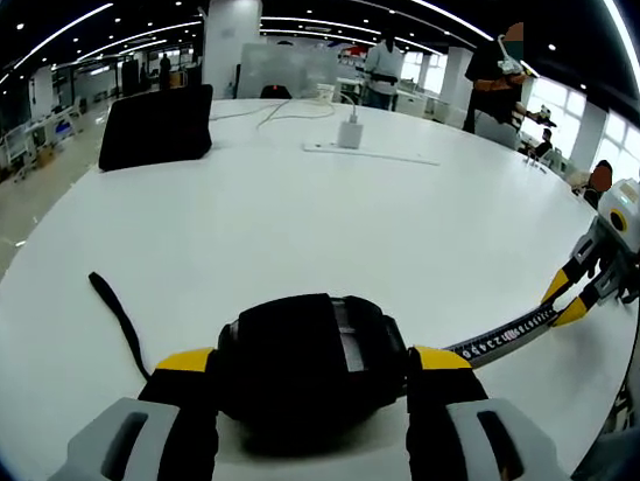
How far is the tape measure case at pixel 303,349 from me, looking through this camera, in mm? Return JSON. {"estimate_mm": 74}
Give the depth of the spot at 413,53 relative to the camera. Give it in mm. Return JSON. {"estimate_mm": 4712}
Determine the distance from the spot at 462,316 to the tape measure case at pixel 303,349. Give it in mm. Return JSON. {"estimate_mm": 183}
